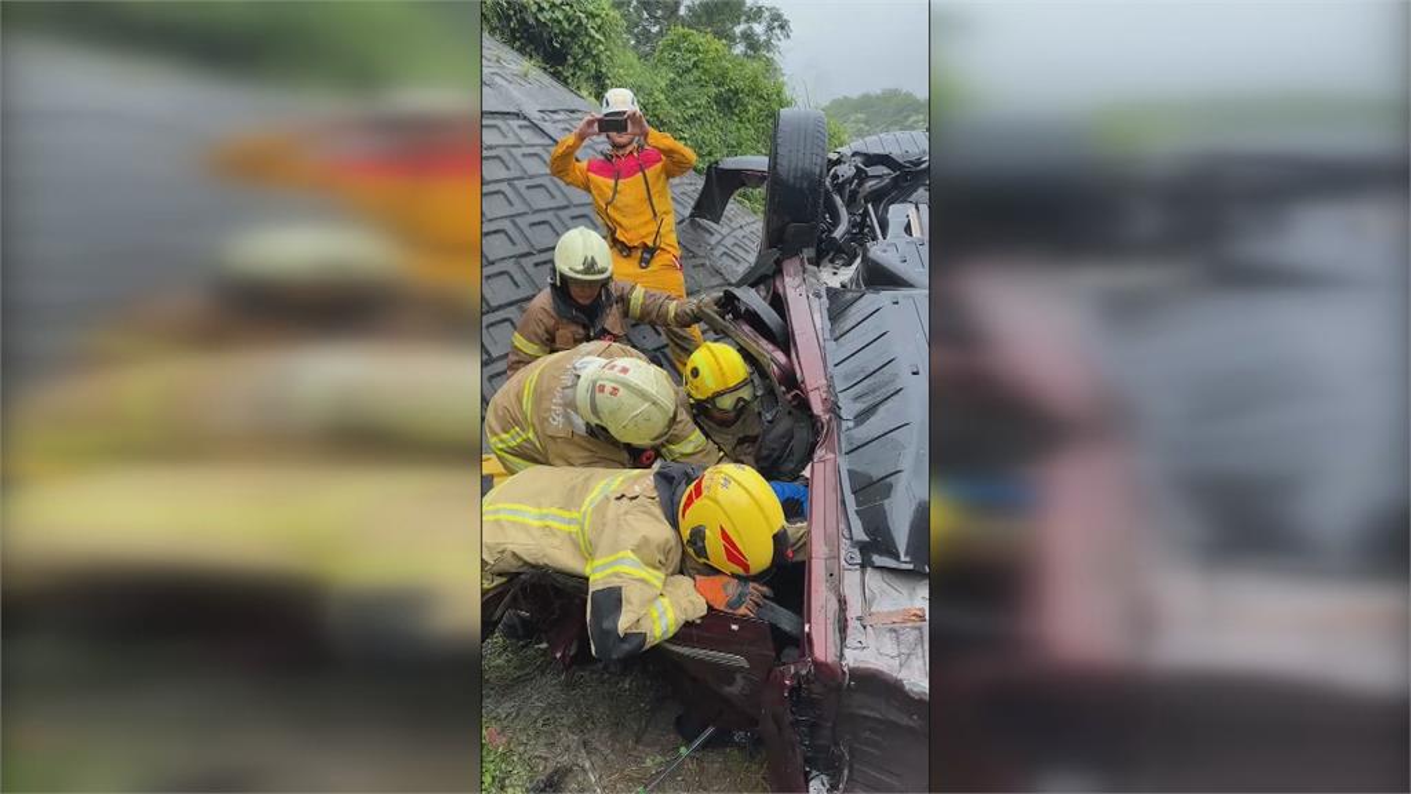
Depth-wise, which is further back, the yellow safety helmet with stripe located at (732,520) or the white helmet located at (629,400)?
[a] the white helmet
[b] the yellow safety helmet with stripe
a
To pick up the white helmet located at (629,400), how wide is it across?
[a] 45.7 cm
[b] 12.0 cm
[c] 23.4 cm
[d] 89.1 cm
c
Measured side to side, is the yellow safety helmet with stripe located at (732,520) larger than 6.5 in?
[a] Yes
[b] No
a
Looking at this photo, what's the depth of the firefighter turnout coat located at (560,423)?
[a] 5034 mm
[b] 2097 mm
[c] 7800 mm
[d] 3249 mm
d
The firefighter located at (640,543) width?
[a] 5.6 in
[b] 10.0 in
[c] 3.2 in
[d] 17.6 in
d
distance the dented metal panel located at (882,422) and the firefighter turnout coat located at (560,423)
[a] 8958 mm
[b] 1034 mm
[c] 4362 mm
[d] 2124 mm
b
